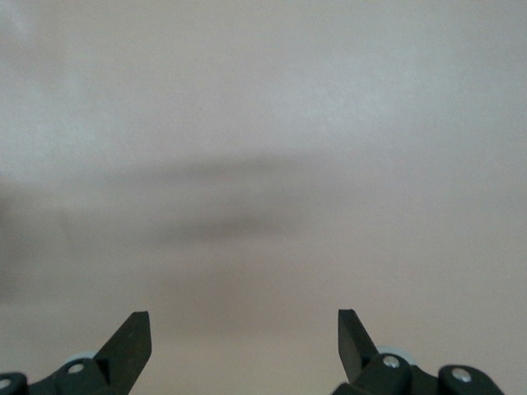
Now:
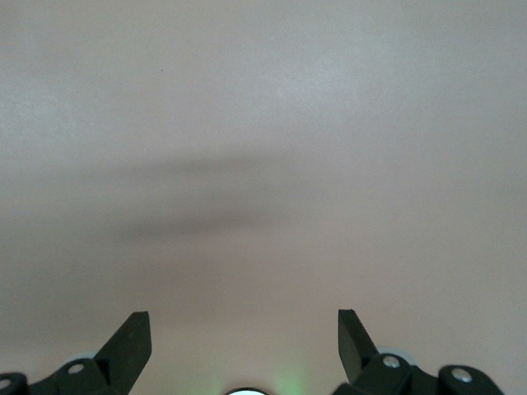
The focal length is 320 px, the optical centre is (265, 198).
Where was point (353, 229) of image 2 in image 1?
[402, 279]
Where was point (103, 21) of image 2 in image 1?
[143, 64]
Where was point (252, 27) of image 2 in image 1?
[295, 67]
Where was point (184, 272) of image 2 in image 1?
[217, 319]
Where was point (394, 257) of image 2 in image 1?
[449, 312]
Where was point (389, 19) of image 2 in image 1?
[446, 55]
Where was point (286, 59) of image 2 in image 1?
[331, 99]
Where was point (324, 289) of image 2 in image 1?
hidden
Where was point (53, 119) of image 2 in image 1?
[91, 161]
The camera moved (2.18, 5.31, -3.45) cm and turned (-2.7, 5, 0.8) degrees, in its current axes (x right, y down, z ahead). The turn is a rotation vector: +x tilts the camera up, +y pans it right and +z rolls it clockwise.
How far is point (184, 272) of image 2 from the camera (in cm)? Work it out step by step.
Match in image 1: (217, 319)
Lens distortion: small
Corrected for the turn = (217, 319) rotated by (2.7, -5, -0.8) degrees = (191, 305)
Shift in y = 305 - 272 = 33 px
Pixels from centre = 305 - 198 = 107 px
Depth = (focal length × move down - pixels from centre × move ahead) / shift = (320 × 5.31 - 107 × (-3.45)) / 33 = (1699.2 - (-369.15)) / 33 = 2068.35 / 33 = 62.7 cm
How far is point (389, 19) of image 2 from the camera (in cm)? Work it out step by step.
Match in image 1: (446, 55)
Lens distortion: small
Corrected for the turn = (446, 55) rotated by (2.7, -5, -0.8) degrees = (412, 41)
Shift in x = 412 - 389 = 23 px
Pixels from centre = 412 - 265 = 147 px
Depth = (focal length × move right - pixels from centre × move ahead) / shift = (320 × 2.18 - 147 × (-3.45)) / 23 = (697.6 - (-507.15)) / 23 = 1204.75 / 23 = 52.4 cm
